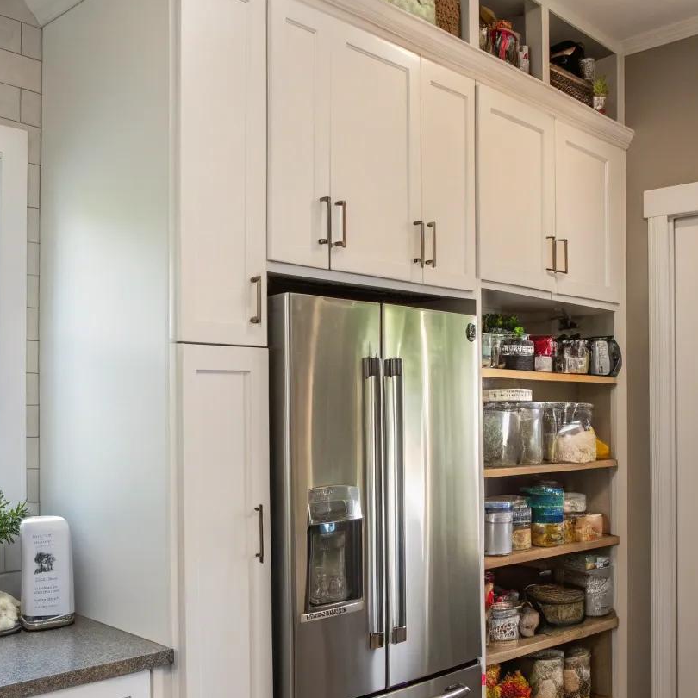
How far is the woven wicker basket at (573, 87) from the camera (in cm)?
314.6
